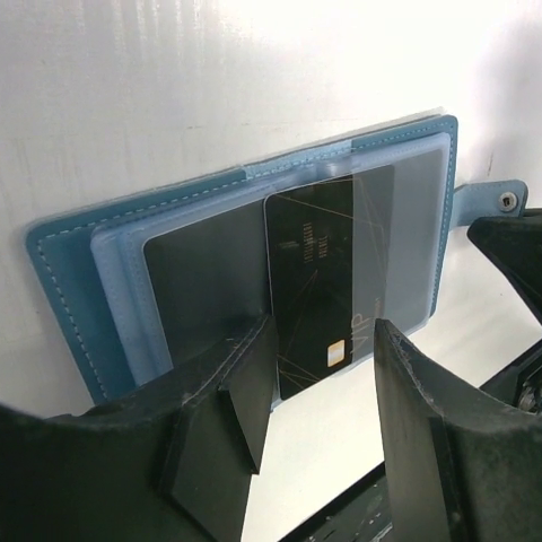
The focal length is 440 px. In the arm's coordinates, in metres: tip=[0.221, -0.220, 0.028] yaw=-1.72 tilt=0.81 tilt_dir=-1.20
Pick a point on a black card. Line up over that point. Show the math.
Black card: at (320, 247)
Spot straight below the gripper: (289, 304)
Offset right in the image ≈ 0.014 m
Offset up in the image ≈ 0.018 m
Image right, in the arm's axes = (cos(yaw), sin(yaw)) = (cos(-1.72), sin(-1.72)) = (-0.149, -0.989)
Image up, in the arm's axes = (-sin(yaw), cos(yaw)) = (0.989, -0.149)
Move = offset right × image right + offset up × image up = 0.014 × (-0.149, -0.989) + 0.018 × (0.989, -0.149) = (0.016, -0.017) m
Target = tip + move = (0.221, -0.220) + (0.016, -0.017) = (0.237, -0.237) m
Length of the move = √(0.016² + (-0.017)²) = 0.023 m
Already lined up (within 0.02 m)? 0.023 ≥ 0.02, so no
